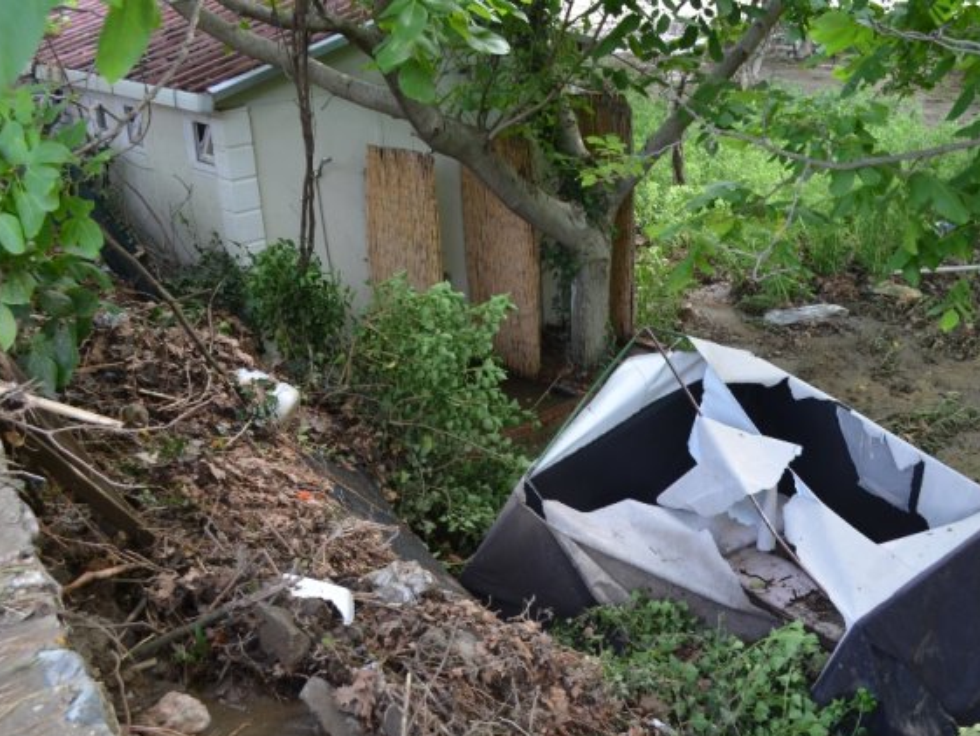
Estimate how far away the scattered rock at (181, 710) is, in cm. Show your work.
Edge pixels: (149, 708), (210, 724)
Actual span ≈ 13.6 cm
Span in the image = √((210 − 149)² + (724 − 708)²) = 63 px
Focal length ≈ 930 px
Depth = focal length × actual span / span in the image = 930 × 13.6 / 63 = 200.8 cm
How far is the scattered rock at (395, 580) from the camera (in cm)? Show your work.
Edge pixels: (365, 580), (435, 580)
Actual span ≈ 21.6 cm
Span in the image = 435 − 365 = 70 px
Depth = focal length × actual span / span in the image = 930 × 21.6 / 70 = 287.0 cm
